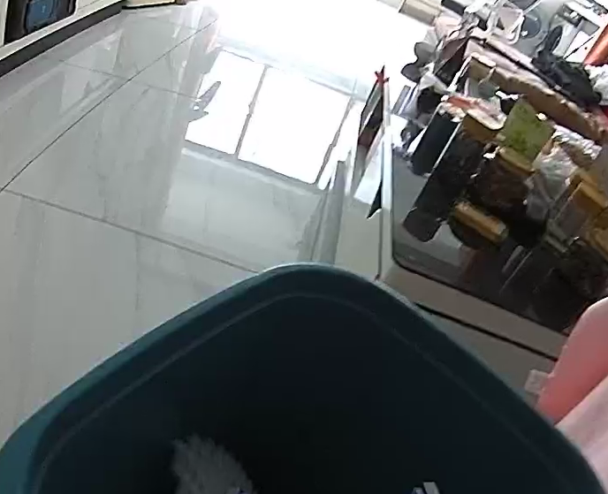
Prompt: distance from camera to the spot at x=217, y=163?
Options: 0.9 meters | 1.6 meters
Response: 1.6 meters

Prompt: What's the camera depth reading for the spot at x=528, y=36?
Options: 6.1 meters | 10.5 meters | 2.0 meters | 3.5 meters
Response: 3.5 meters

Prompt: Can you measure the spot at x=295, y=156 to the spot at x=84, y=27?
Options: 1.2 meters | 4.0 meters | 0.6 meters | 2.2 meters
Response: 1.2 meters

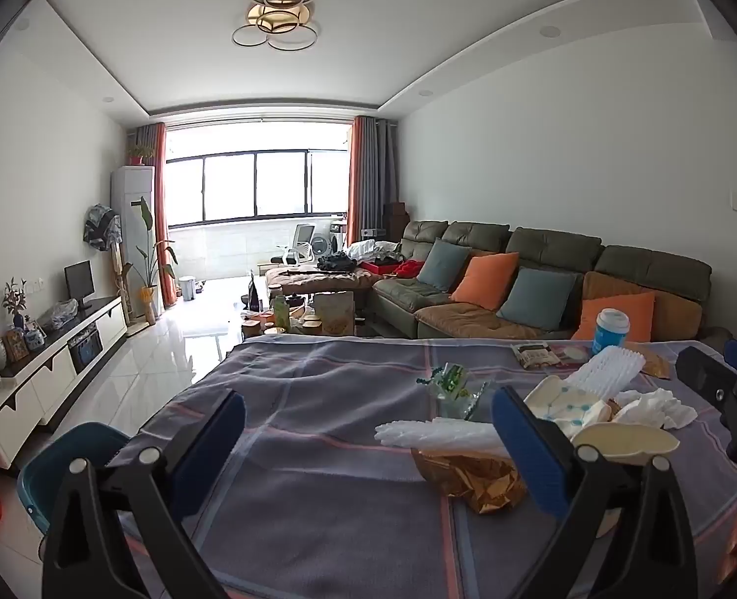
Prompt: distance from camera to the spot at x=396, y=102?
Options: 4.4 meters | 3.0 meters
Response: 3.0 meters

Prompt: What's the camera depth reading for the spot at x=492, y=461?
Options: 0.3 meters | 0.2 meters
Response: 0.2 meters

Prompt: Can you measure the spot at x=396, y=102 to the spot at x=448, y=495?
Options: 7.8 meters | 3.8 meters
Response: 3.8 meters

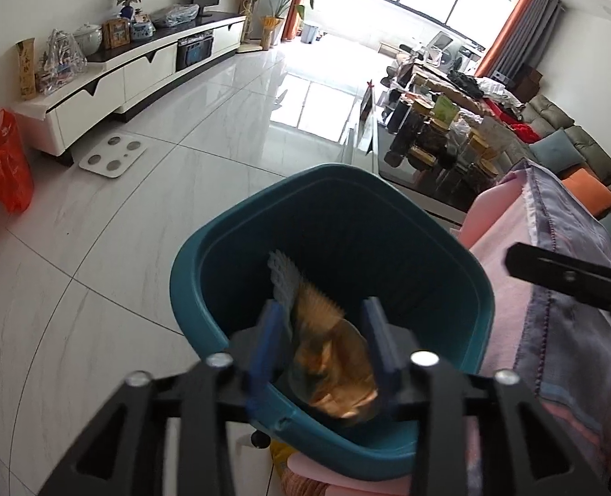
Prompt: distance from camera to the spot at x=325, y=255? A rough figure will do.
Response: 0.3 meters

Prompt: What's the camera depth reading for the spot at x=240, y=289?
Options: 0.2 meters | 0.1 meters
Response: 0.2 meters

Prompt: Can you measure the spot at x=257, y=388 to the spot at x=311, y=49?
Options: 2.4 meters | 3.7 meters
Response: 3.7 meters

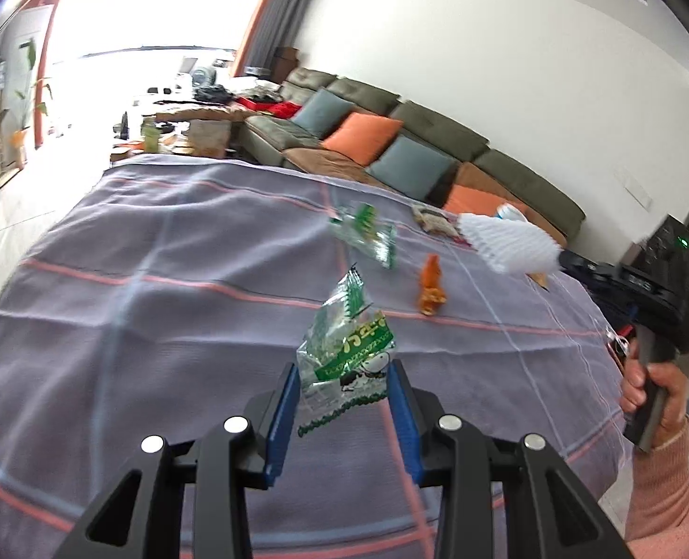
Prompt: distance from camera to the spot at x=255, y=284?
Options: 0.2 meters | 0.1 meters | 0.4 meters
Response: 0.2 meters

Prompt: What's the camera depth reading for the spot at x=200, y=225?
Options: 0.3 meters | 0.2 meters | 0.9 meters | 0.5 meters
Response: 0.2 meters

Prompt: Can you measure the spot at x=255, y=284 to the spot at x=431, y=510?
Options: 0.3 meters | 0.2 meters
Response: 0.2 meters

